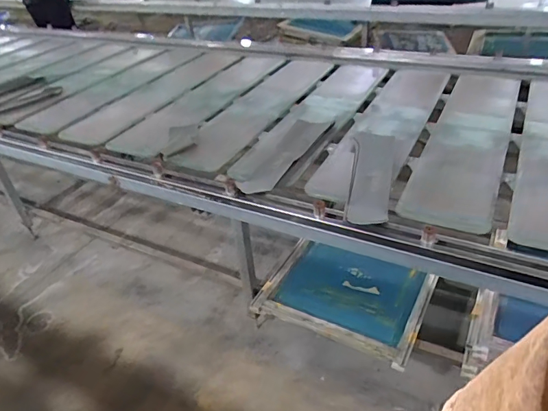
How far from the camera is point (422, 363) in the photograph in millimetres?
1395

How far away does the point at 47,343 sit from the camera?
5.374ft

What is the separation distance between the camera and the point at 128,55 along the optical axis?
82.66 inches

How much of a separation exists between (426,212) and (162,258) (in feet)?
3.585

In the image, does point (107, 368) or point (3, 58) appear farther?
point (3, 58)

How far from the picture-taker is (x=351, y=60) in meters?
1.751

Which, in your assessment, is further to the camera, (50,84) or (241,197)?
(50,84)

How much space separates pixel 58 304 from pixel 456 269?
1.608 metres

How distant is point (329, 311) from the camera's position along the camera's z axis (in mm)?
1408

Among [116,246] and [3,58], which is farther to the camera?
[3,58]

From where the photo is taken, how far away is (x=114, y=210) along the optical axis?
224.7 centimetres

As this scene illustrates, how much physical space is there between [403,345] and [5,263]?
176.6 cm

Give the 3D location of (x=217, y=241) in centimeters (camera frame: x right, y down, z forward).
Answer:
(-26.6, 16.9, 201.4)

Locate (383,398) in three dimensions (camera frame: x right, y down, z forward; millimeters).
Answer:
(343, 607, 1330)

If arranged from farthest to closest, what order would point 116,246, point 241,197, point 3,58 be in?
1. point 3,58
2. point 116,246
3. point 241,197

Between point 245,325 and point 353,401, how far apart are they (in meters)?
0.487

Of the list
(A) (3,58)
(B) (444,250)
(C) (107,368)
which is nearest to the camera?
(B) (444,250)

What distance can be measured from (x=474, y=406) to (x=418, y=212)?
63.7 centimetres

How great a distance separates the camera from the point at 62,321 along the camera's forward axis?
171.5 centimetres

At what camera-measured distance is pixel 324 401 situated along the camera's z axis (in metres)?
1.339

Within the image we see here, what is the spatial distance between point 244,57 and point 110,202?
1032 millimetres

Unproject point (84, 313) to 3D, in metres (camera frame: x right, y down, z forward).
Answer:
(-0.776, 0.442, 1.748)

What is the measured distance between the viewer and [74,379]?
1502mm
